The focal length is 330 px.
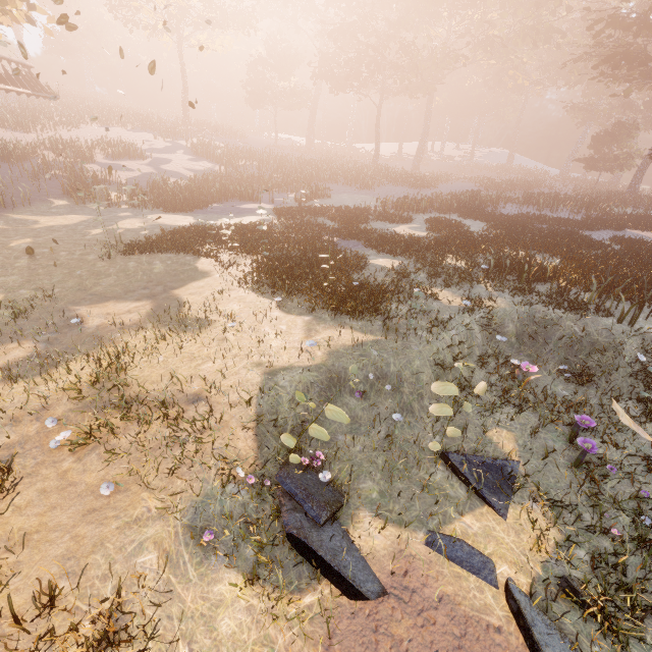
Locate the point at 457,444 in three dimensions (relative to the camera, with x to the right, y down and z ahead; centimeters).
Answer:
(257, 232, 636)

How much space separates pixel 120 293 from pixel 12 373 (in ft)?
13.3

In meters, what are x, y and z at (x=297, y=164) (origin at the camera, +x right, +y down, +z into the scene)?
(-3.41, -19.64, 39.66)

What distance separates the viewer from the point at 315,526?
16.1 ft

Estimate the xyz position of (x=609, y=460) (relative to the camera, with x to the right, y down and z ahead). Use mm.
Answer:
(5667, 2696, 6512)

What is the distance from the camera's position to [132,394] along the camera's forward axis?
261 inches

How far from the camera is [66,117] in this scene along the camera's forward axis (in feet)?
120

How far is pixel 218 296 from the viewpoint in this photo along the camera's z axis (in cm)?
1048

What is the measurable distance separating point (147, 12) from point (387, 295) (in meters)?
44.4

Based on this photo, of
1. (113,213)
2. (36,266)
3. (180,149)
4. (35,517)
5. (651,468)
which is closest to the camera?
(35,517)

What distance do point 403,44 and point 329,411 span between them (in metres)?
44.5

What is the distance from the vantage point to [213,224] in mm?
18391

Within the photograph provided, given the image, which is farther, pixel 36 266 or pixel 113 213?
pixel 113 213

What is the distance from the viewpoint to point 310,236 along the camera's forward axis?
16.0m

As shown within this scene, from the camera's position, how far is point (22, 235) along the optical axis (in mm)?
14953

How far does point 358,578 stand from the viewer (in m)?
4.41

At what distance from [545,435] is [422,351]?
10.1ft

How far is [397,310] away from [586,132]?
207 feet

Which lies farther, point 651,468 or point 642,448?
point 642,448

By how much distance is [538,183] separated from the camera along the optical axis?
48750mm

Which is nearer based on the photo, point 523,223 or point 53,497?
point 53,497

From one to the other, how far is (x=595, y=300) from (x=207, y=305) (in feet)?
42.1

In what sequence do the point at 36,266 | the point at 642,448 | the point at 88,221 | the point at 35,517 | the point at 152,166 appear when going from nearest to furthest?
the point at 35,517 → the point at 642,448 → the point at 36,266 → the point at 88,221 → the point at 152,166
